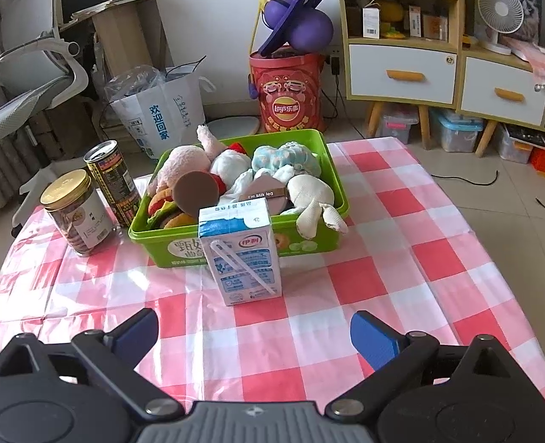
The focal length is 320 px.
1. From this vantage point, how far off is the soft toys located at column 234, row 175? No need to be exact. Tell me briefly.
38 cm, roughly.
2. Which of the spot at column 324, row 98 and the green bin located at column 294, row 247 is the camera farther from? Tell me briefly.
The spot at column 324, row 98 sits farther back.
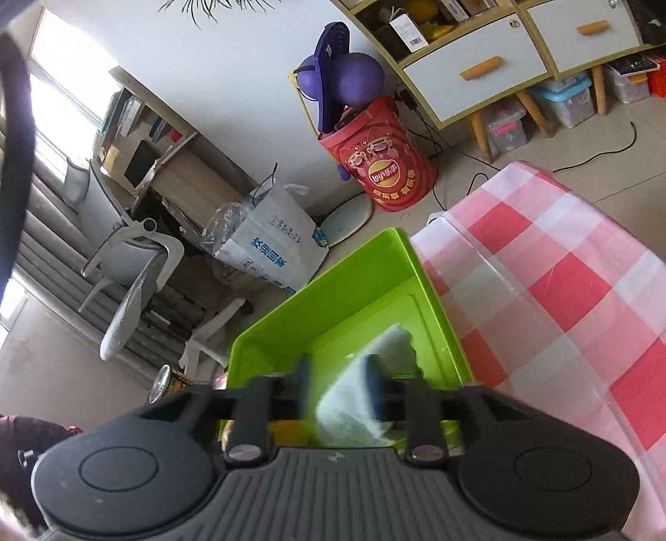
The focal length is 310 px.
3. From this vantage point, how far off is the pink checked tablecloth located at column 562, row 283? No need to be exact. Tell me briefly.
20 cm, roughly.
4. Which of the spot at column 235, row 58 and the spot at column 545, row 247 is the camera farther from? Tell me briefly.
The spot at column 235, row 58 sits farther back.
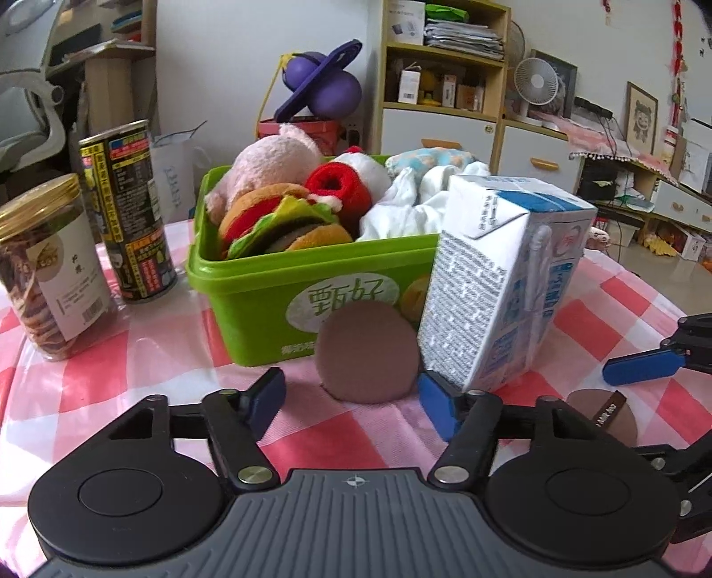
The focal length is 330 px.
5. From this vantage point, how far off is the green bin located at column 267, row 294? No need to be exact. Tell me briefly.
15 cm, roughly.
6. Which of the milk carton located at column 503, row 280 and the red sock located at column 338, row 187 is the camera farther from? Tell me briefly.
The red sock sits farther back.
